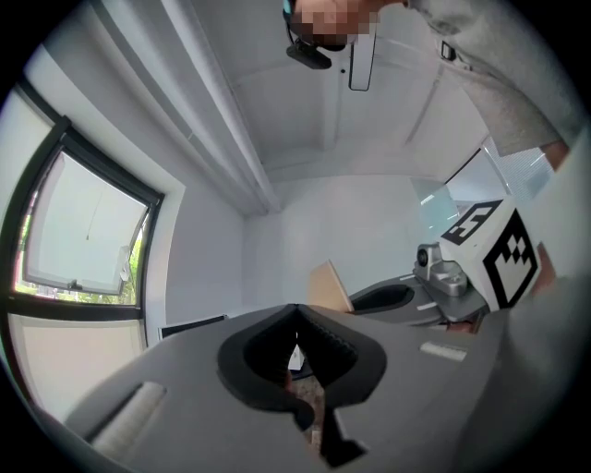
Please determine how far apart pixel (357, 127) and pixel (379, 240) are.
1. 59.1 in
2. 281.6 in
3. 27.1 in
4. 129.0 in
1.
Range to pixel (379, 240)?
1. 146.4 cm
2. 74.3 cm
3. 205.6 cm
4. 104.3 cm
1.
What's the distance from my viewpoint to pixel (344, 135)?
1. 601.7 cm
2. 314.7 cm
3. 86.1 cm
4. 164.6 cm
4.
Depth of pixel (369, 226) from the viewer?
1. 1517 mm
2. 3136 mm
1.
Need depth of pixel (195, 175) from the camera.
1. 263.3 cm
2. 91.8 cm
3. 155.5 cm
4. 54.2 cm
2.
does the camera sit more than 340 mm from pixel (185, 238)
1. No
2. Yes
2.
